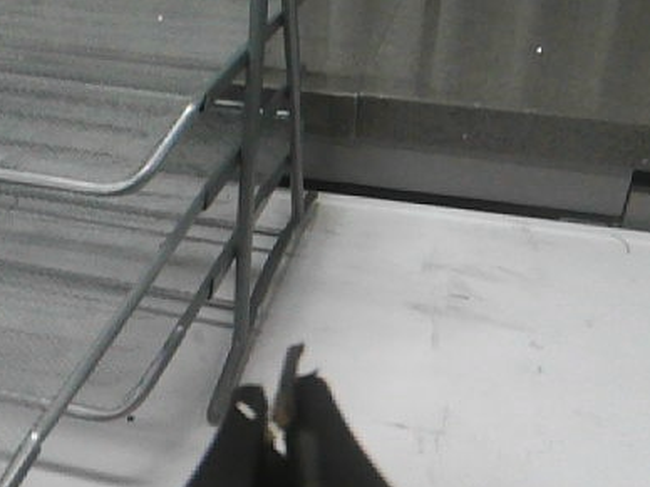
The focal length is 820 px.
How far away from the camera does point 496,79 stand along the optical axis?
724mm

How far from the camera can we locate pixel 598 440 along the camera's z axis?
48.8 centimetres

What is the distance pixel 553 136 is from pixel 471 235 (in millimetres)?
100

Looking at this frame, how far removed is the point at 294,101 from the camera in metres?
0.577

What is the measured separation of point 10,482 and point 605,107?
0.544m

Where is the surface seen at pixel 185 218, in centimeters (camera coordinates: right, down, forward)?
(-7.2, -1.3, 42.0)

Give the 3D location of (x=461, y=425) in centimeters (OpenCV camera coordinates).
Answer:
(7.9, 10.6, 49.1)

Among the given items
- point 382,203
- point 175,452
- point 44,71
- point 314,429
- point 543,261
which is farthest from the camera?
point 382,203

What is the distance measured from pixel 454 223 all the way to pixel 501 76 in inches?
5.61

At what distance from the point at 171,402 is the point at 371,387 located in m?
0.122

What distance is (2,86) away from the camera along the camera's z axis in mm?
493

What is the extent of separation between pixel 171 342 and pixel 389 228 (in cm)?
29.3

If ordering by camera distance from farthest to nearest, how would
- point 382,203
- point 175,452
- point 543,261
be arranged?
point 382,203 → point 543,261 → point 175,452

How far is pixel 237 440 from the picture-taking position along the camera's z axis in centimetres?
9.4

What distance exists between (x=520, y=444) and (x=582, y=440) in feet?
0.119

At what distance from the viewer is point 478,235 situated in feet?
2.243

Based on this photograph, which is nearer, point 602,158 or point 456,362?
point 456,362

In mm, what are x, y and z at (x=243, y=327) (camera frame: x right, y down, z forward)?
(-51, 52, 513)

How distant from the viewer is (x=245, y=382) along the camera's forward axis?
51.1 cm

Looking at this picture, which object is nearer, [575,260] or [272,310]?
[272,310]

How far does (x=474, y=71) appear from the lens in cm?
73.9

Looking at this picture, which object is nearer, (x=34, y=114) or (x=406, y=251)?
(x=34, y=114)

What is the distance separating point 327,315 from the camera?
57.8 centimetres
